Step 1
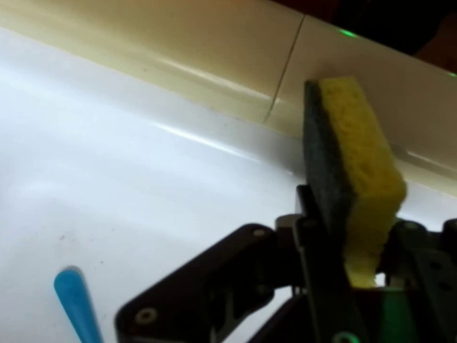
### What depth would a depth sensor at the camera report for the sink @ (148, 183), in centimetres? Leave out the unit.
32.2

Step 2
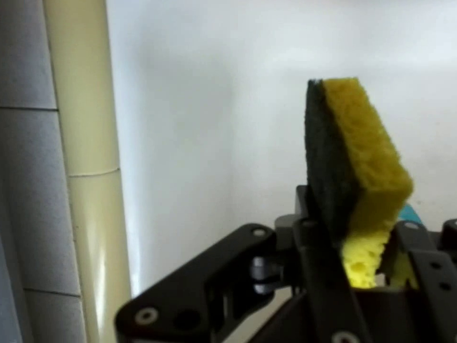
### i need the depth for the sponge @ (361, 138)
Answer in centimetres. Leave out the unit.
10.0

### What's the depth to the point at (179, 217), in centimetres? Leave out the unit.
26.1

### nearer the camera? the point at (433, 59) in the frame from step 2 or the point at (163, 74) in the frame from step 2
point at (163, 74) in the frame from step 2

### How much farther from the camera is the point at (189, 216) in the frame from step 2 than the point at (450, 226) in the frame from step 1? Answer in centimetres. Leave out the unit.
15.8

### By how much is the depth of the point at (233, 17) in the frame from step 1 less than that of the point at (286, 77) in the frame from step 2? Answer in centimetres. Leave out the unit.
14.4

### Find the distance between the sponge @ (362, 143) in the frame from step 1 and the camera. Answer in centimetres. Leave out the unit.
10.3

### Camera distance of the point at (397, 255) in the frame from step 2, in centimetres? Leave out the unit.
9.7

